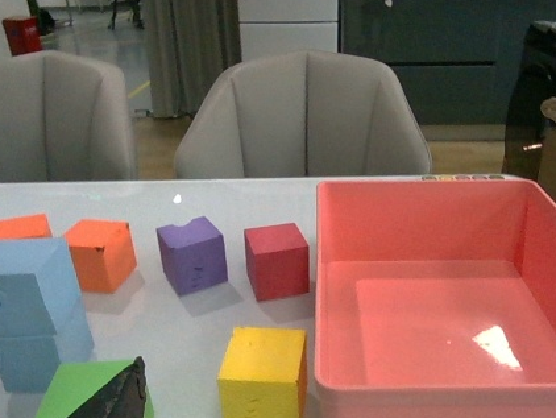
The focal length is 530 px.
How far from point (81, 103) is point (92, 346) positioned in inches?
26.98

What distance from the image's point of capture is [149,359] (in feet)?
1.617

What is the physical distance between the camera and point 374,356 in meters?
0.479

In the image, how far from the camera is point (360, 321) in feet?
1.736

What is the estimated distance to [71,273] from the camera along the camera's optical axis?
46.4cm

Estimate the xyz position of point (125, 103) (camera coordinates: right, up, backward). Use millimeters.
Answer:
(-301, 207, -1072)

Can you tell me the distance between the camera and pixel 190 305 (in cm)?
56.9

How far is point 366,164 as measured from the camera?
1.069 metres

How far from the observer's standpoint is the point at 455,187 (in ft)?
1.929

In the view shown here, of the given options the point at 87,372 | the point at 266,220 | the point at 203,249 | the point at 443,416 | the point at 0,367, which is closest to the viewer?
the point at 443,416

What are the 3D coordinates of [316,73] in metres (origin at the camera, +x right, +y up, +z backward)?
(0.080, 0.274, -1.088)

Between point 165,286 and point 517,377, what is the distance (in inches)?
14.99

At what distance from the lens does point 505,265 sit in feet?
1.991

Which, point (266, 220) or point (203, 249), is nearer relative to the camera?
point (203, 249)

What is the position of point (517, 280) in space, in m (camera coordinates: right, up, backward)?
(0.272, -0.081, -0.581)

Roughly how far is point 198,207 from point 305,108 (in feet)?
1.326

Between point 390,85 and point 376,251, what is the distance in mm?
527

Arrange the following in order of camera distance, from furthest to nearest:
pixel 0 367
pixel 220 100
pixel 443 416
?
pixel 220 100 > pixel 0 367 > pixel 443 416

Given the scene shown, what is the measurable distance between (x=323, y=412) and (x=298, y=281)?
0.245 m

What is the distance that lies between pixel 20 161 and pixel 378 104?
0.743 meters

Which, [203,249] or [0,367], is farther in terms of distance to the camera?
[203,249]

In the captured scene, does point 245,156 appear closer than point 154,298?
No

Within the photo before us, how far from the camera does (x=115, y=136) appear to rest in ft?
3.387
